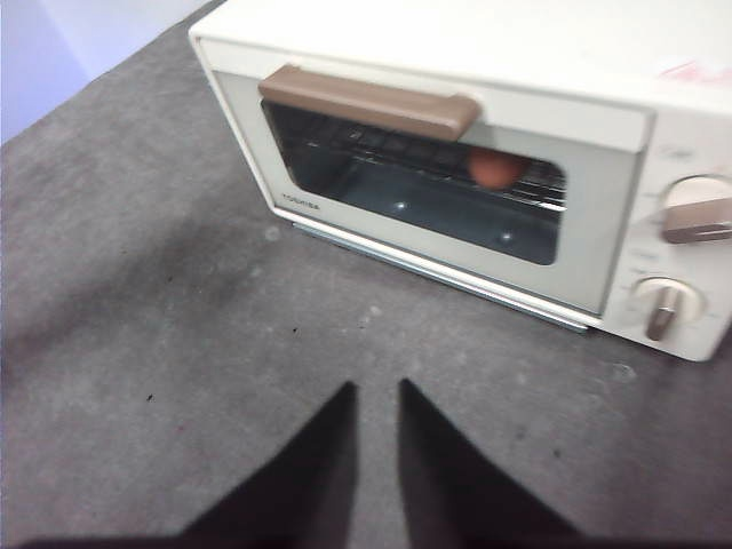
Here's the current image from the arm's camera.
**What distance separates the spot at (81, 98) from the spot at (474, 434) in m? Tell me briefly.**
Straight line: 0.716 meters.

**What distance separates the spot at (461, 352) from the spot at (428, 316) in m? Tell me briefly.**
Straight line: 0.042 meters.

**What distance separates the spot at (571, 132) from the spot at (678, 315) in m? Tell me briefly.**
Straight line: 0.131 meters.

**Camera-to-spot at (81, 98) range in m? Tell me briefly.**
That's 0.736 meters.

**Work out how far the spot at (428, 316) is from the camera's viewpoint. (in m) Tell me briefly.**
About 0.411 meters.

**Estimate depth: the spot at (678, 315). (in m) Tell me briefly.**
Roughly 0.298 meters.

